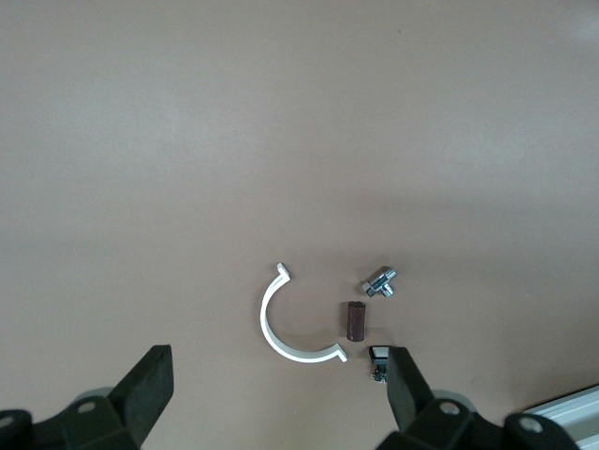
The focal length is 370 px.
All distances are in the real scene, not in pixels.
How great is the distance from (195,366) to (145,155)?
0.362m

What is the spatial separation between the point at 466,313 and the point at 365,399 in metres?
0.235

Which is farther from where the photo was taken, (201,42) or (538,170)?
(538,170)

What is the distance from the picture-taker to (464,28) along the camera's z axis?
0.553 meters

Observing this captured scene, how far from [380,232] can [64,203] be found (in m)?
0.506

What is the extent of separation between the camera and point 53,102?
21.69 inches

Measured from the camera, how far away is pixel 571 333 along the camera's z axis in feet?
2.101

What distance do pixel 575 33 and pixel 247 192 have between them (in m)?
0.563

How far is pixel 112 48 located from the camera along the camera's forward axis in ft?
1.778

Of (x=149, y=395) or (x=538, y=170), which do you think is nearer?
(x=149, y=395)

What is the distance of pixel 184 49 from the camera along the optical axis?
54.5 centimetres

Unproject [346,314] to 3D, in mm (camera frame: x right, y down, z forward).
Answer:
(80, 153, 620)

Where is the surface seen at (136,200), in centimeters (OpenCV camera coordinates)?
(-25.8, -3.9, 57.9)

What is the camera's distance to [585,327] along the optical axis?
64.0cm

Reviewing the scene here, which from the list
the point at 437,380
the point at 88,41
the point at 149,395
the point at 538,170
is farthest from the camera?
the point at 437,380

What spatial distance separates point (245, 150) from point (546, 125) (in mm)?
482

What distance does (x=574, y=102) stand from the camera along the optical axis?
57.4 centimetres

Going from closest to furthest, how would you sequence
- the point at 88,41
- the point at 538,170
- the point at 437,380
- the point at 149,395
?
the point at 149,395
the point at 88,41
the point at 538,170
the point at 437,380

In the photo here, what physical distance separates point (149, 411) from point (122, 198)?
51.2 centimetres

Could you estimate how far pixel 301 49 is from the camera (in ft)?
1.807

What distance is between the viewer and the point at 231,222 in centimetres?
58.9

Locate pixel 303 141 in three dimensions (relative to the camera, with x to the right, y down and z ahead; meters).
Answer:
(0.006, -0.131, 0.572)

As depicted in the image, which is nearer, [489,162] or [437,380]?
[489,162]
